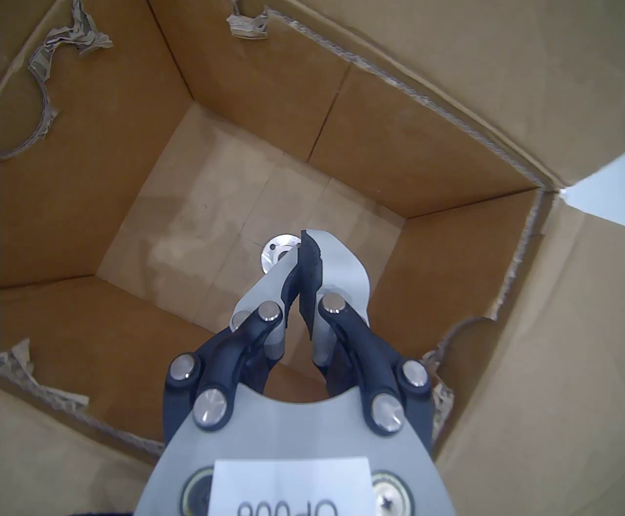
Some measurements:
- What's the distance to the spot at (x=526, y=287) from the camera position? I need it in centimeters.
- approx. 13.0 cm
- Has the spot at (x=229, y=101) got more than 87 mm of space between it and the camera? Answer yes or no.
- yes
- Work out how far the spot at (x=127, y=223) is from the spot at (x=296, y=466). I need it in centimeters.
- approx. 28.5 cm
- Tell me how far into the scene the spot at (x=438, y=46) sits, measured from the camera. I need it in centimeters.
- approx. 10.9 cm
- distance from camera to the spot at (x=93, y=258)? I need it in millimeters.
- approx. 228 mm
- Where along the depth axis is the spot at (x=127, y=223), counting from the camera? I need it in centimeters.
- approx. 24.8 cm
